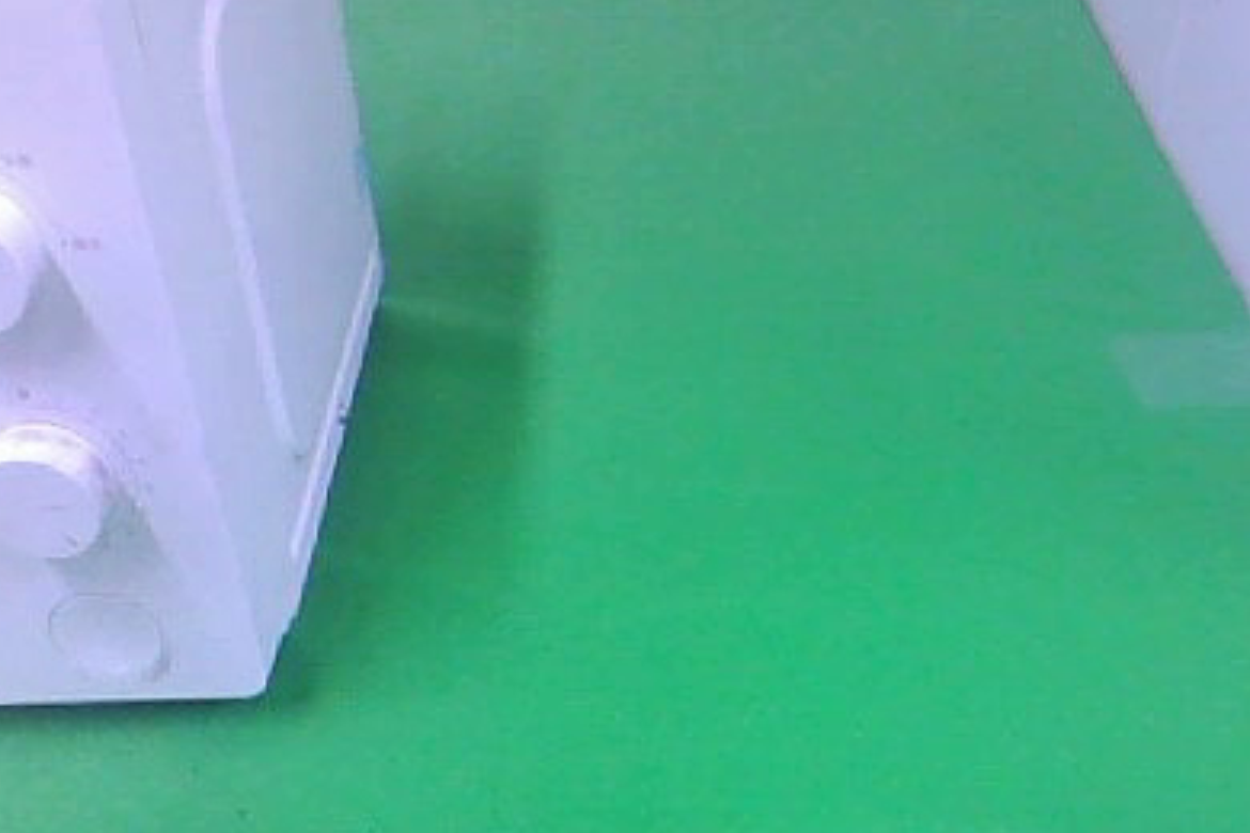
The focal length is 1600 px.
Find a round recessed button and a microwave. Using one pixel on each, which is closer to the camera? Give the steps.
Round recessed button: at (107, 632), depth ≈ 51.0 cm
Microwave: at (14, 254), depth ≈ 40.8 cm
Compare the depths: 40.8 < 51.0
Closer: microwave
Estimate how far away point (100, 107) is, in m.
0.399
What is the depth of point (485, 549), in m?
0.610
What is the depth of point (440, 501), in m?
0.633
